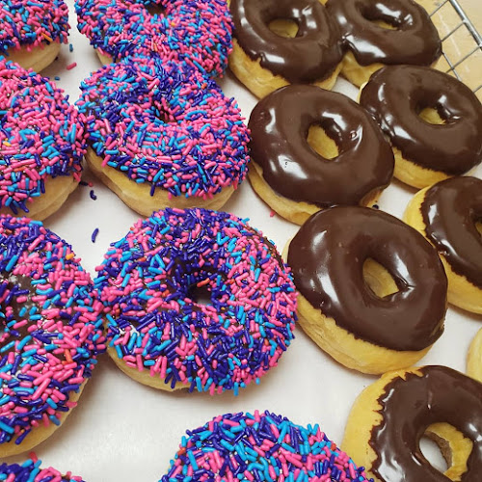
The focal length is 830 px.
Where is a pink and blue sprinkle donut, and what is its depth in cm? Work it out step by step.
Pixel: (177, 312)
Edge pixels: (98, 268), (291, 335)
Size in pixels = √((291 - 98)² + (335 - 268)²) = 204 px
Physical size ≈ 9.5 cm
Distance from the camera = focal length · physical size / size in pixels = 830 · 9.5 / 204 = 38.7 cm
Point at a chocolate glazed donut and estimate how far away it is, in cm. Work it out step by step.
Pixel: (303, 160)
Edge pixels: (251, 116), (389, 181)
Size in pixels = √((389 - 251)² + (181 - 116)²) = 153 px
Physical size ≈ 8.3 cm
Distance from the camera = focal length · physical size / size in pixels = 830 · 8.3 / 153 = 45.0 cm
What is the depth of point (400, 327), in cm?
40.6
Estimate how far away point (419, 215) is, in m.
0.46
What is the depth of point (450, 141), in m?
0.48
